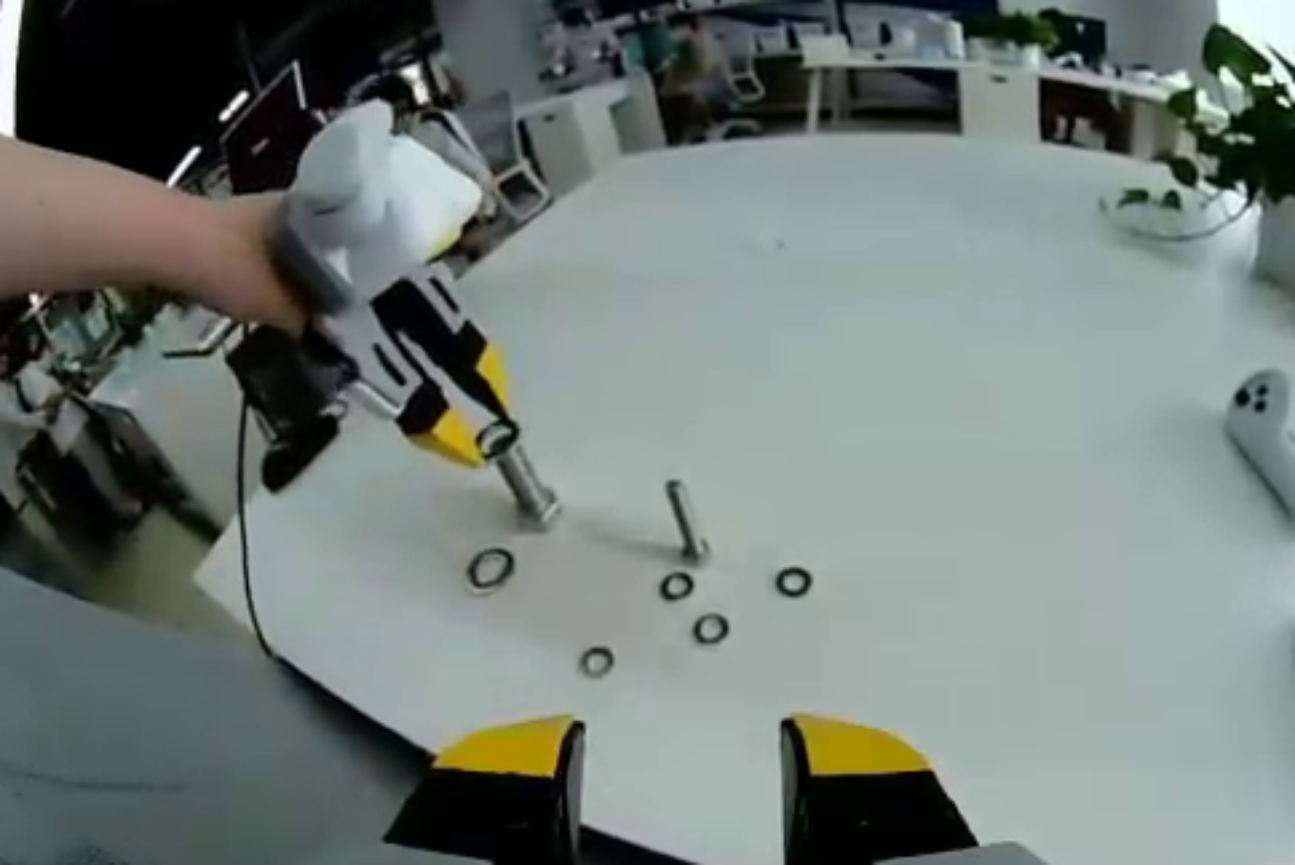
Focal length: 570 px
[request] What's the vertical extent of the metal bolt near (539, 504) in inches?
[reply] ~2.3in.
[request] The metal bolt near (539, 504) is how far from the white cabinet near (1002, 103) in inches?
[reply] ~110.0in.
